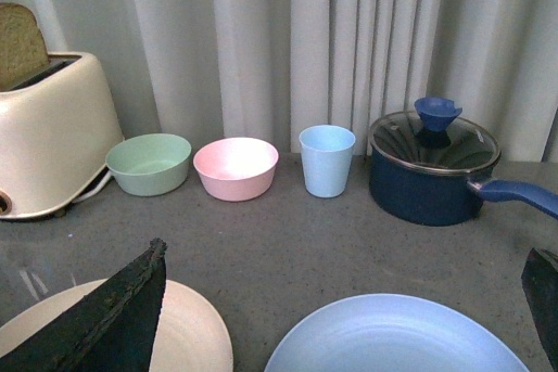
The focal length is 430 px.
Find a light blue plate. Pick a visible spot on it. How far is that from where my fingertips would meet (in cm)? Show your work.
Where the fingertips would meet: pixel (339, 260), depth ≈ 10.0 cm
Light blue plate: pixel (373, 356), depth ≈ 38.1 cm
Forward = object depth − fingertip depth = 38.1 − 10.0 = 28.1 cm
Right of the fingertips ≈ 5.3 cm
Down from the fingertips ≈ 14.8 cm
Distance = √(forward² + right² + down²) = √(28.1² + 5.3² + 14.8²) = 32.2 cm
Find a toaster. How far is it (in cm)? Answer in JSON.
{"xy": [36, 141], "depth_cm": 50.4}
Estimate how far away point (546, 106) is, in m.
0.645
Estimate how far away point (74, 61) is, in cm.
59.9
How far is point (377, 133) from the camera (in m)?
0.583
